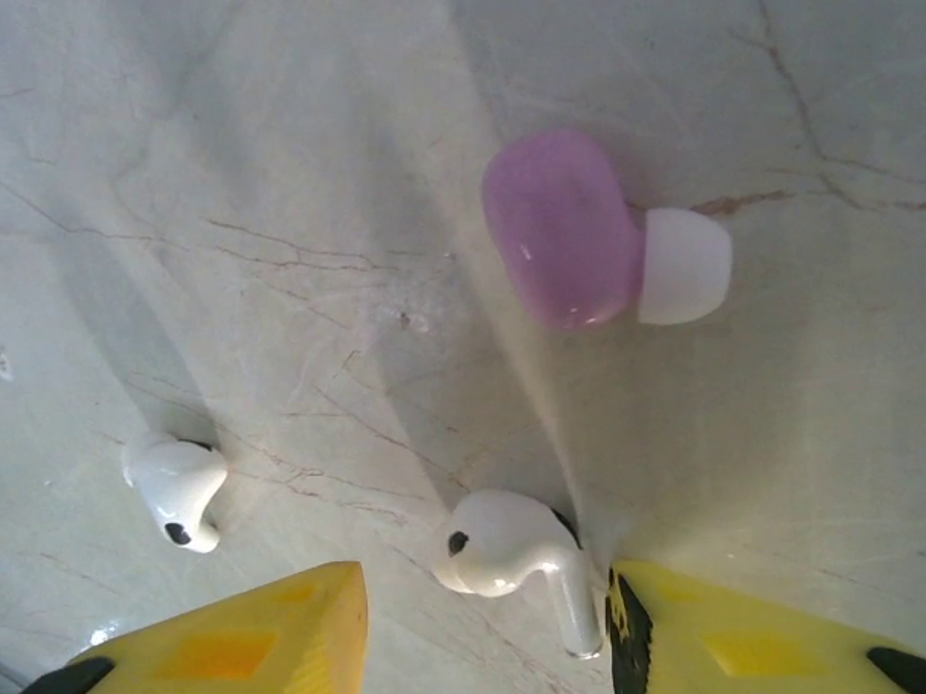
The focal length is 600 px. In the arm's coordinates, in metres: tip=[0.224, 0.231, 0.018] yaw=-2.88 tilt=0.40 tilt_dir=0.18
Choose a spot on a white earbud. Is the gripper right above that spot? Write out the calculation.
White earbud: at (504, 549)
Where the gripper would land: (484, 594)
Gap right in the picture ≈ 0.003 m
Gap up in the picture ≈ 0.010 m
Picture right, in the arm's axes = (cos(yaw), sin(yaw)) = (cos(-2.88), sin(-2.88)) = (-0.966, -0.259)
Picture up, in the arm's axes = (-sin(yaw), cos(yaw)) = (0.259, -0.966)
Move = gap right × picture right + gap up × picture up = 0.003 × (-0.966, -0.259) + 0.010 × (0.259, -0.966) = (0.000, -0.010) m
Target = tip + move = (0.224, 0.231) + (0.000, -0.010) = (0.224, 0.221) m
Length of the move = √(0.000² + (-0.010)²) = 0.010 m
Lined up (within 0.02 m)? 0.010 < 0.02, so yes
